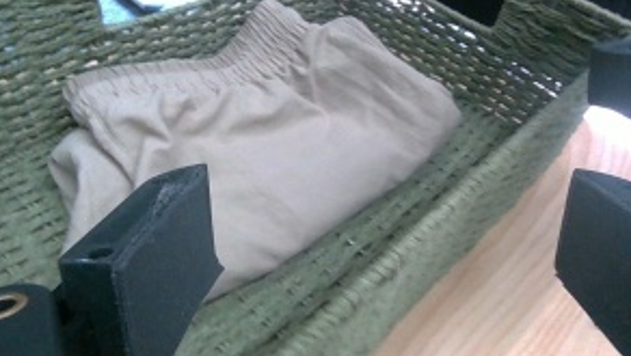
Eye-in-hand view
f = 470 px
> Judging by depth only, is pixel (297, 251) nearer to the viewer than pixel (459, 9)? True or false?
True.
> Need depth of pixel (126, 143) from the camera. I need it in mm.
263
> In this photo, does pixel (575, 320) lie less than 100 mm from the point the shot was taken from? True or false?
False.
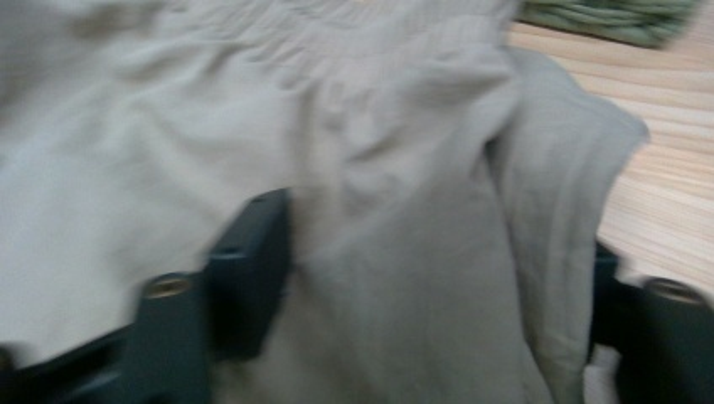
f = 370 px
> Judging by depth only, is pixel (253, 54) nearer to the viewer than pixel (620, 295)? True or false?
False.
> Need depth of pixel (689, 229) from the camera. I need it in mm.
111
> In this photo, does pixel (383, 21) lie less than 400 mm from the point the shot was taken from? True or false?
True.
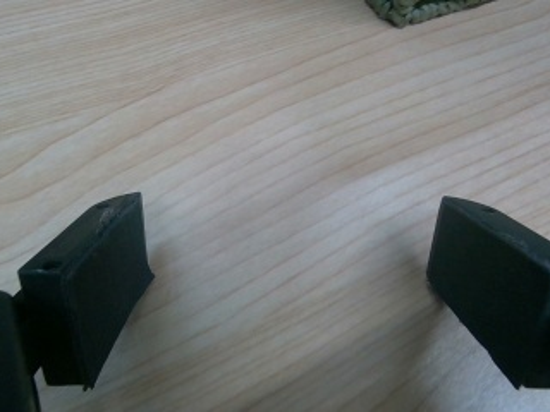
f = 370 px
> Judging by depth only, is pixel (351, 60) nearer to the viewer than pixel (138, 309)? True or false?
False.
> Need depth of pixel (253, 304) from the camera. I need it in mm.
97
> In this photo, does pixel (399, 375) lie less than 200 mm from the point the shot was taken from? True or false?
True.
